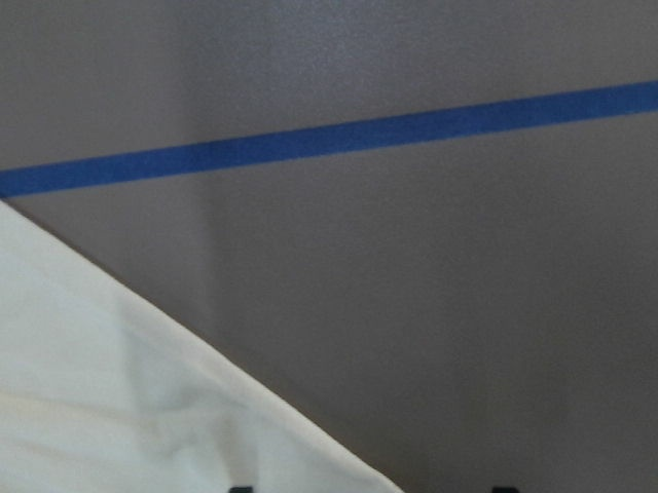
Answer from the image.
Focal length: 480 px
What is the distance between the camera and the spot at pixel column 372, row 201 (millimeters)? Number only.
163
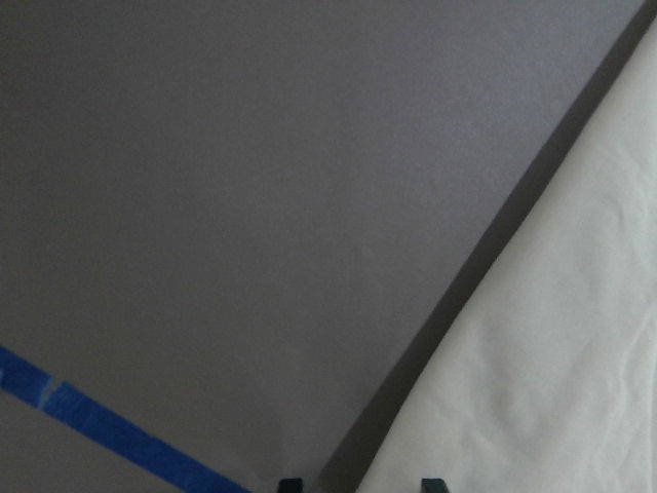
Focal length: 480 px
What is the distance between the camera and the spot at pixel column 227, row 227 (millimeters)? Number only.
154
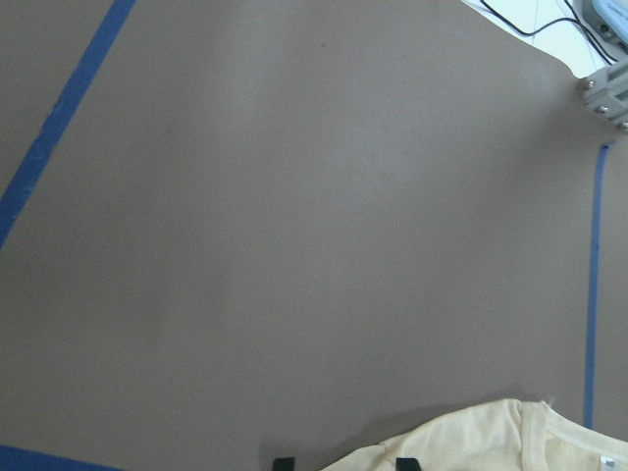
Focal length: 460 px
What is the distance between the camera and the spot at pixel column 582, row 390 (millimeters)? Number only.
338
